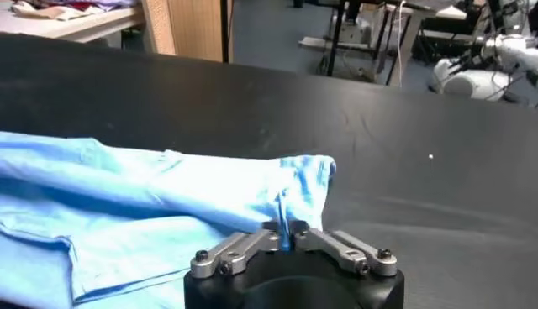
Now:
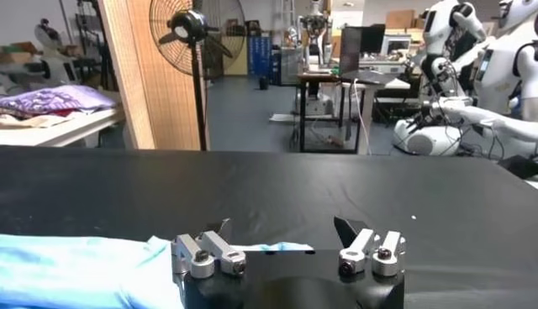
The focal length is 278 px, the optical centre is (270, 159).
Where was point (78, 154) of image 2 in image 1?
[93, 51]
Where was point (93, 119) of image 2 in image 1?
[112, 17]
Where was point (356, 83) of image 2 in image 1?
[402, 6]
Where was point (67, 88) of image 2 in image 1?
out of view
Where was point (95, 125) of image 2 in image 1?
[114, 24]
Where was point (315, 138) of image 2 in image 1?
[345, 68]
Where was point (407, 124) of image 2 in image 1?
[450, 64]
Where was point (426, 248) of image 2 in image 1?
[437, 188]
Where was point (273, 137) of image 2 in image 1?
[301, 62]
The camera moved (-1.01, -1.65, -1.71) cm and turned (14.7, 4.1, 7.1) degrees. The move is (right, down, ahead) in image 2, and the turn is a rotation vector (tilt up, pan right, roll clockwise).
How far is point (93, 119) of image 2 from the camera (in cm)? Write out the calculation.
In image 1: (112, 17)
Lens distortion: small
Corrected for the turn = (112, 17) rotated by (-14.7, -4.1, -7.1) degrees = (88, 114)
Parallax in x = 88 - 93 = -5 px, too small to triangulate
Depth by eye ≈ 98.9 cm
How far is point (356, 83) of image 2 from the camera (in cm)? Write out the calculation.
In image 1: (402, 6)
Lens distortion: small
Corrected for the turn = (402, 6) rotated by (-14.7, -4.1, -7.1) degrees = (353, 80)
Parallax in x = 353 - 356 = -3 px, too small to triangulate
Depth by eye ≈ 144.6 cm
